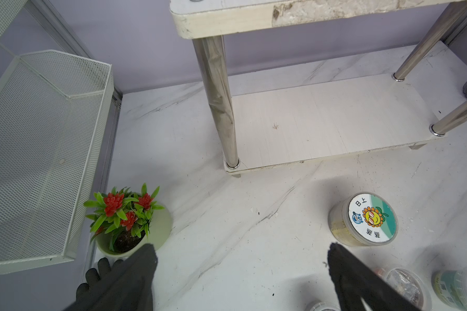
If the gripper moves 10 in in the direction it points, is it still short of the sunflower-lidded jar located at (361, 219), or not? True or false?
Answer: False.
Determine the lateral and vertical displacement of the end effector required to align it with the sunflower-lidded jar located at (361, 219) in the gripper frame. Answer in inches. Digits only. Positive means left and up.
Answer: (-7.9, -5.5)
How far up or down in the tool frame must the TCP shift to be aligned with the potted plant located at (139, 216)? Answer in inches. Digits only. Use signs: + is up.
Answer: -4.9
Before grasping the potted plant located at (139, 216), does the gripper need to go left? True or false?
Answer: True.
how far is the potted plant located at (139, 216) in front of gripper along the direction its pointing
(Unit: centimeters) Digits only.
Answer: 14.9
